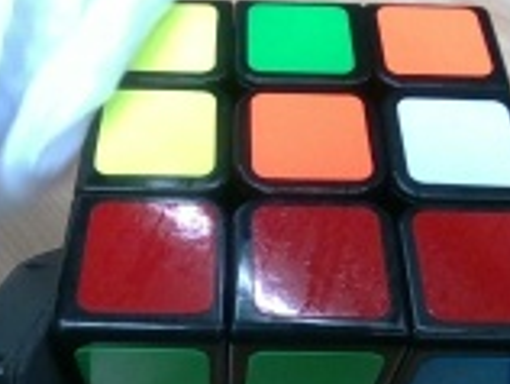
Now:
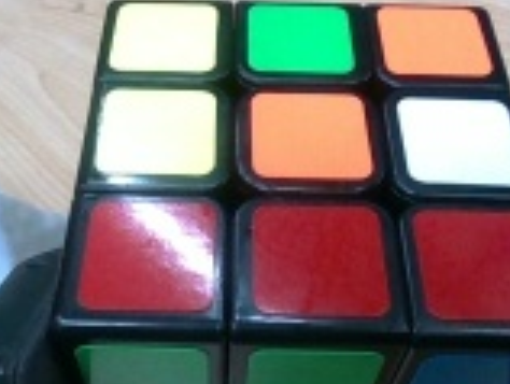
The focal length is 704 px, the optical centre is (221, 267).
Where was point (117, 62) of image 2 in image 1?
moved
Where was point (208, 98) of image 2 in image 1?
moved
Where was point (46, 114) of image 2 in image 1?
out of view
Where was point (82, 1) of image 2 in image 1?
out of view
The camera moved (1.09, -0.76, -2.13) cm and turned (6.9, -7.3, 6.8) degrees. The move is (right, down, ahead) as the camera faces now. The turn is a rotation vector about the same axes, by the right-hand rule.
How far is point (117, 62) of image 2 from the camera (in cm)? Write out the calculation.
In image 1: it moved, so can't triangulate
Estimated depth ≈ 8.5 cm
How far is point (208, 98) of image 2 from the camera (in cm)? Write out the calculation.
In image 1: it moved, so can't triangulate
Estimated depth ≈ 8.1 cm
